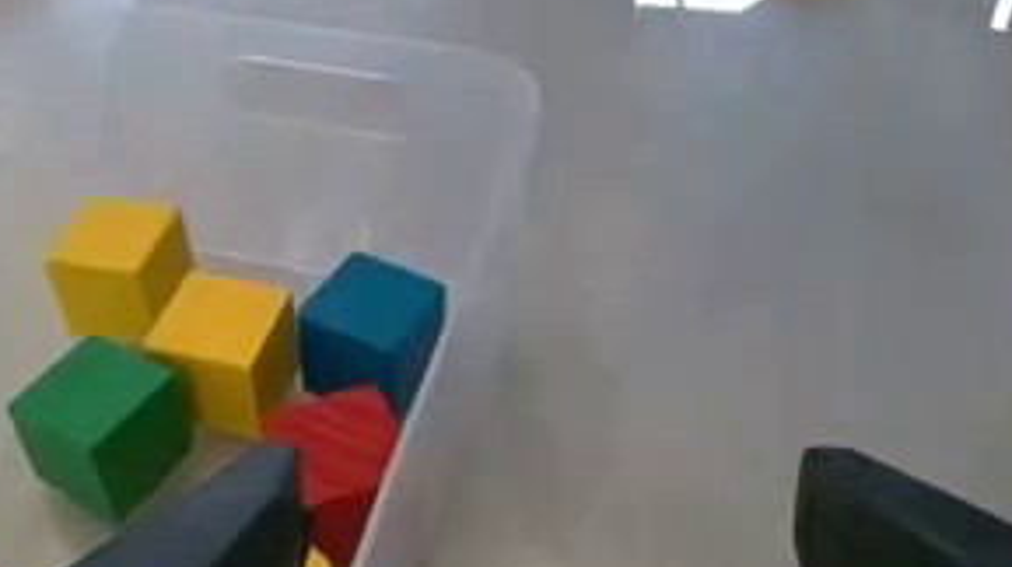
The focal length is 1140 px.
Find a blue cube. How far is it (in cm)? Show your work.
Location: (372, 323)
Edges: (301, 310), (434, 355)
Size in the image = sqrt((434 - 301)**2 + (355 - 310)**2) = 140 px
Actual size ~ 3.7 cm
Depth = focal length * actual size / size in the image = 1140 * 3.7 / 140 = 30.1 cm
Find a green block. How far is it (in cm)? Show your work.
Location: (99, 414)
Edges: (48, 481), (162, 367)
Size in the image = sqrt((162 - 48)**2 + (481 - 367)**2) = 161 px
Actual size ~ 4.1 cm
Depth = focal length * actual size / size in the image = 1140 * 4.1 / 161 = 29.0 cm
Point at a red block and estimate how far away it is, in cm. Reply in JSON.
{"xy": [341, 428], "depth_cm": 26.9}
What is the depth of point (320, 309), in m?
0.298
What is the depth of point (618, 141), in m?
0.410
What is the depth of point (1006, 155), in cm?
40.2
